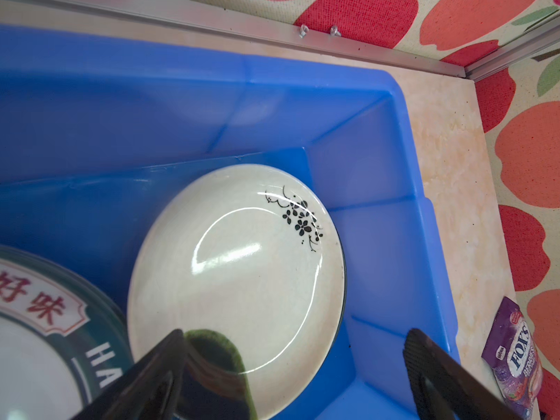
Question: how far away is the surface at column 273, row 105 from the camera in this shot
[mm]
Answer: Approximately 118 millimeters.

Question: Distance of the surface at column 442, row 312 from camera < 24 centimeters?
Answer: Yes.

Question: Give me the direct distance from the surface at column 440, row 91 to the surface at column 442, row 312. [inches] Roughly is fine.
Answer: Approximately 14 inches.

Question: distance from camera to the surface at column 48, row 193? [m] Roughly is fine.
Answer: Approximately 0.13 meters.

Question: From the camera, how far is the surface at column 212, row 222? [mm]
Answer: Approximately 152 millimeters.

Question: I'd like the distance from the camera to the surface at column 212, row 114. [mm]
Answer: Approximately 110 millimeters.

